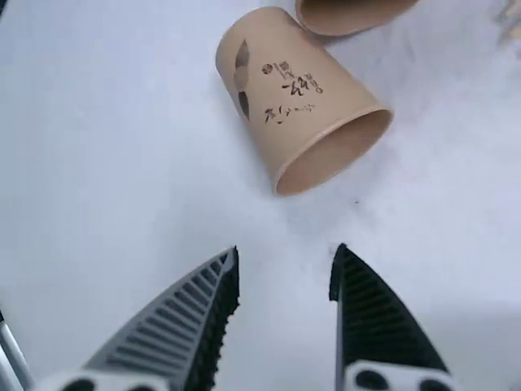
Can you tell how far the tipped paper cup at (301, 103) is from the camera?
Somewhere near 17.0 centimeters.
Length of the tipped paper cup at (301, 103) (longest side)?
I'd say 10.3 centimeters.
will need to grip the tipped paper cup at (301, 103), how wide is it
Close to 5.9 centimeters.
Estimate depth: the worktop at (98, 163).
I'd say 34.4 centimeters.
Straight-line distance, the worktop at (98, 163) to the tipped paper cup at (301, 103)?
It comes to 24.4 centimeters.
